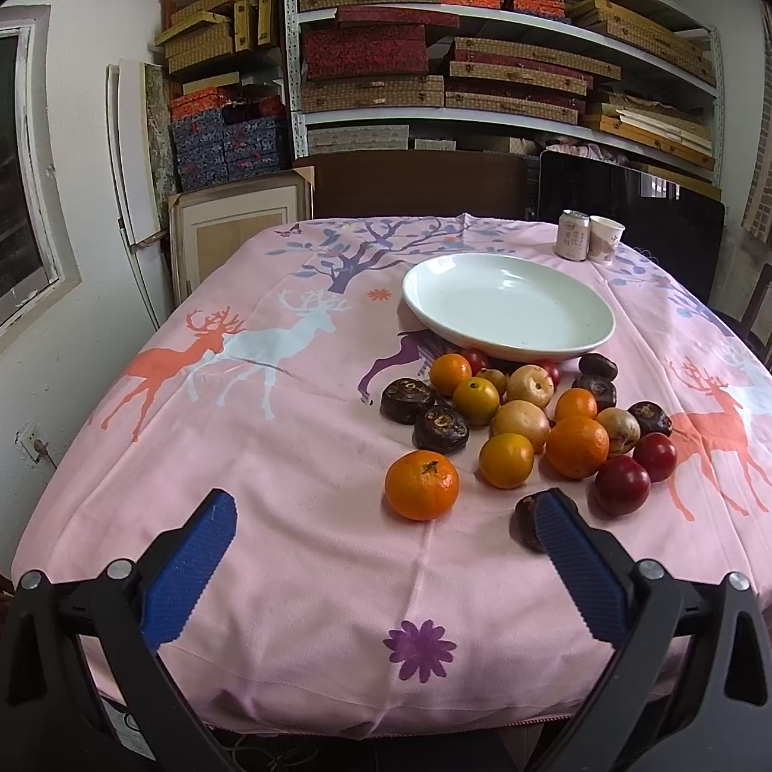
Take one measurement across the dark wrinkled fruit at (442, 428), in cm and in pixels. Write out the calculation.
Real span ≈ 4.0 cm
Edges: (414, 423), (468, 434)
Span in the image = √((468 - 414)² + (434 - 423)²) = 55 px
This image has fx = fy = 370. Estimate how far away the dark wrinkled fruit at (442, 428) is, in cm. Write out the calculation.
Distance from the camera = focal length × real span / span in the image = 370 × 4.0 / 55 = 26.9 cm
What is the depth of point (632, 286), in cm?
50.2
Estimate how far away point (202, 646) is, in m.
0.14
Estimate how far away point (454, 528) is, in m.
0.21
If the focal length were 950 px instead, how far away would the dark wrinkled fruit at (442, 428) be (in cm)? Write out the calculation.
Distance from the camera = focal length × real span / span in the image = 950 × 4.0 / 55 = 69.1 cm
